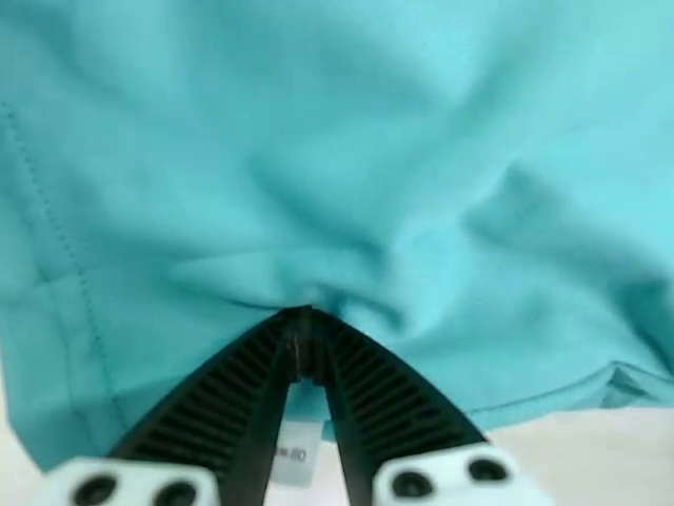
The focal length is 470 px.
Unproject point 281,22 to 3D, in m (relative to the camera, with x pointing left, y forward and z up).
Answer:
(0.012, 0.104, 0.050)

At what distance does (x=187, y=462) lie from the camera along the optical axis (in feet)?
0.265

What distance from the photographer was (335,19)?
102 millimetres

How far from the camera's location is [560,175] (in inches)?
4.94

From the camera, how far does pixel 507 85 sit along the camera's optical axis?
0.373ft

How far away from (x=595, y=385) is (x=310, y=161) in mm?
107

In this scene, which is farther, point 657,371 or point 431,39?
point 657,371

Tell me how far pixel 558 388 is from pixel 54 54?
16.0 cm

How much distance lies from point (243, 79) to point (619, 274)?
0.384 ft

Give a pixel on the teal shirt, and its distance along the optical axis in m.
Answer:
(369, 158), 0.119 m

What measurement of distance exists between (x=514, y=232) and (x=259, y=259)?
7.1cm

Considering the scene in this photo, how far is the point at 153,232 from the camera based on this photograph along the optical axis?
121 mm

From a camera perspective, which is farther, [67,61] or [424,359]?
[424,359]

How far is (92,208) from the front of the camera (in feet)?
0.395

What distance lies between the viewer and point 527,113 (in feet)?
0.382

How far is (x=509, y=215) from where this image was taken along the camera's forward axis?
0.131m

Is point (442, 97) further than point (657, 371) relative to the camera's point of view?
No

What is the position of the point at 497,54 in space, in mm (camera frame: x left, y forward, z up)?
(-37, 111, 46)
